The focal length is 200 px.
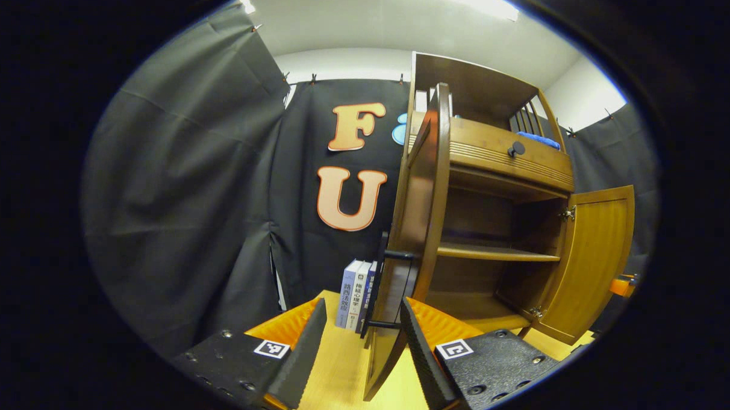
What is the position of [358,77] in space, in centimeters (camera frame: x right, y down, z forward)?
(-4.6, -92.4, 97.6)

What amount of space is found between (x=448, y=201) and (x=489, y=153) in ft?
1.232

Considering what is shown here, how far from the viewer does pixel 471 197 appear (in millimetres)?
710

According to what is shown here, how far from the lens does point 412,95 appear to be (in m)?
0.461

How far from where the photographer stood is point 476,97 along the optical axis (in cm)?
67.6

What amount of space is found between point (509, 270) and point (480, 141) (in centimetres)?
65.9

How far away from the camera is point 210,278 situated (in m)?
0.490

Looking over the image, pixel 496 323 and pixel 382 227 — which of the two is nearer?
pixel 496 323

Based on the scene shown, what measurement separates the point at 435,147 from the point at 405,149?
29.9 centimetres

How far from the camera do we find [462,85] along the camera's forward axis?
630 millimetres

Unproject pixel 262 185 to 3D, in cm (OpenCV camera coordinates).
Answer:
(-47.2, -10.4, 79.3)

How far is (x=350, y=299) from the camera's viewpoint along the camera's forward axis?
20.91 inches

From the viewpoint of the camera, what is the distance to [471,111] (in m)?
0.766

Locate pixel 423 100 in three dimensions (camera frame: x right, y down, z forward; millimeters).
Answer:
(191, -389, 526)

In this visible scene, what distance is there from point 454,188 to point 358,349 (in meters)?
0.749

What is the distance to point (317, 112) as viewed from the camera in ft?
3.007

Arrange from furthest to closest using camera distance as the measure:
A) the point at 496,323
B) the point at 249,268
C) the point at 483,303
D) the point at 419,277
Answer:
the point at 249,268
the point at 483,303
the point at 496,323
the point at 419,277

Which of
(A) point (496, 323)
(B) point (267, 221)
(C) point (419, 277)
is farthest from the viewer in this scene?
(B) point (267, 221)

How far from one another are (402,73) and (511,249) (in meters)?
1.234

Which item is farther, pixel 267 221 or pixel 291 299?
pixel 291 299

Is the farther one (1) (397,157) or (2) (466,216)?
(1) (397,157)

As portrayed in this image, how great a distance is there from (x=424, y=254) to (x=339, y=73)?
1.372 metres

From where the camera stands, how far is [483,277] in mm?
694
